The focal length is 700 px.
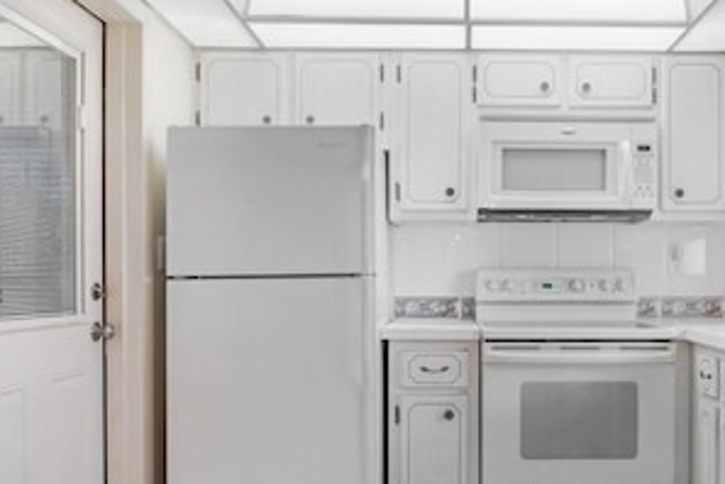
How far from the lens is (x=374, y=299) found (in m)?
2.70

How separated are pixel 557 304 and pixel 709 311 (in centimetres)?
80

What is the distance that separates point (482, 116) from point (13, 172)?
5.95 ft

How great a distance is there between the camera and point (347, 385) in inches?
104

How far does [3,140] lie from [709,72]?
2.84 m

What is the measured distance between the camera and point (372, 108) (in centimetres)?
331

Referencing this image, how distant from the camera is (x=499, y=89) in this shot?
10.6 ft

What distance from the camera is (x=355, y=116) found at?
3.33 meters

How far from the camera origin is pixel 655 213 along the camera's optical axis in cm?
311

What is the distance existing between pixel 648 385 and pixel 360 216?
1319 millimetres

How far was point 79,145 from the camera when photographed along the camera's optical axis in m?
2.68

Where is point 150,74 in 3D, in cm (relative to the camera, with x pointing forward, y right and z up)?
(292, -78, 63)

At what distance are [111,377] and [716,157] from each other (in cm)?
274

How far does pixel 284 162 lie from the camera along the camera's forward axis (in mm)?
2712

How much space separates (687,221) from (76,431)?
2.67 metres

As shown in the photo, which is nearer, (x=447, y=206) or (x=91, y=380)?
(x=91, y=380)

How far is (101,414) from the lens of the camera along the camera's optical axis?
8.97ft

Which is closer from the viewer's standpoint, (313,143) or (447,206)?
(313,143)

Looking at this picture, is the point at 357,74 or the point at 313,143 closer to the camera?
the point at 313,143

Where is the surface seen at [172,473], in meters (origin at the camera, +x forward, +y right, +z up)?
(2.70, -0.69, -0.87)

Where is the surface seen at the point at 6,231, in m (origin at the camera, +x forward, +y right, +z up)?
(2.33, -1.05, 0.02)
